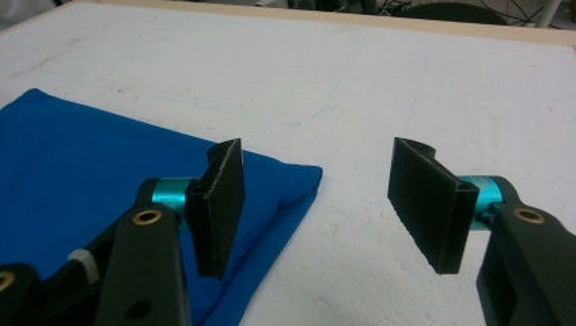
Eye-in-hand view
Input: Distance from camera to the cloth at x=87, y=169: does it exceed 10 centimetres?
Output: yes
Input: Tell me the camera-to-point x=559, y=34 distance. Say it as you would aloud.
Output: thirty-one centimetres
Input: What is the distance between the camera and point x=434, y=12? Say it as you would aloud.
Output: eighty-nine centimetres
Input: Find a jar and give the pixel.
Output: no jar visible
